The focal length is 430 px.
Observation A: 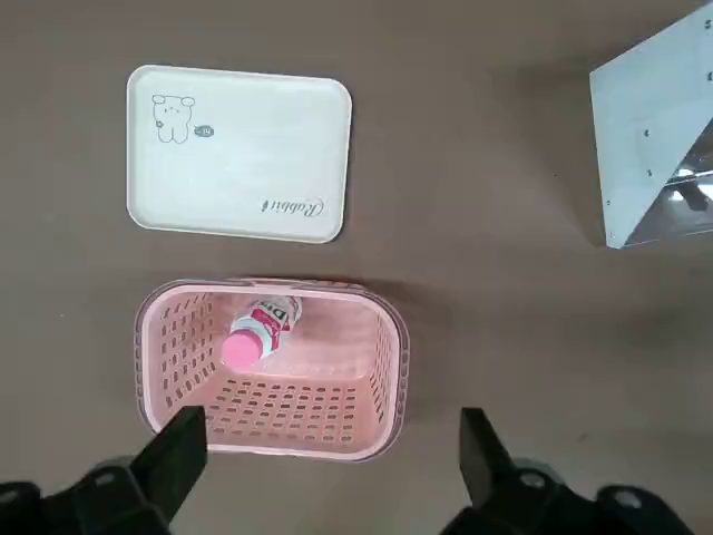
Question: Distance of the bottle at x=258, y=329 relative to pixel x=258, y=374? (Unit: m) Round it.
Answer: 0.22 m

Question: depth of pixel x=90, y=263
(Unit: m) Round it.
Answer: 0.63 m

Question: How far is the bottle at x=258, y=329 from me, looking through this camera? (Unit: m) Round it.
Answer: 0.46 m

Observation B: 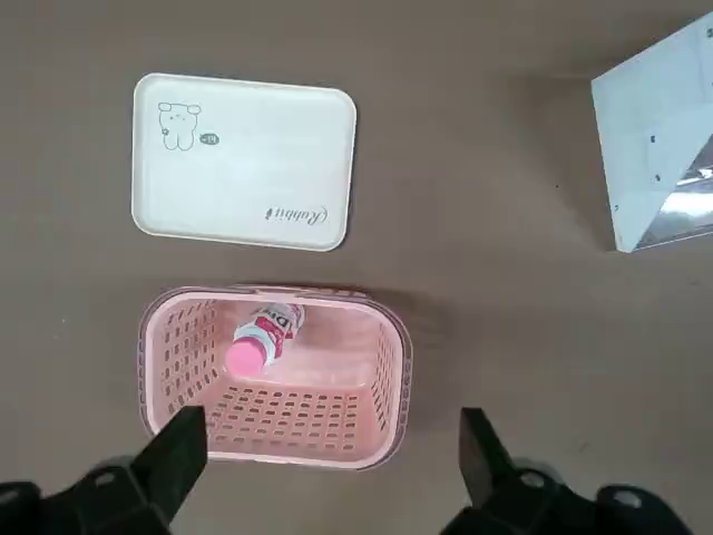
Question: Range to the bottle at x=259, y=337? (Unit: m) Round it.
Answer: 0.46 m

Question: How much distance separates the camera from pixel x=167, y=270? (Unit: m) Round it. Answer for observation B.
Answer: 0.63 m

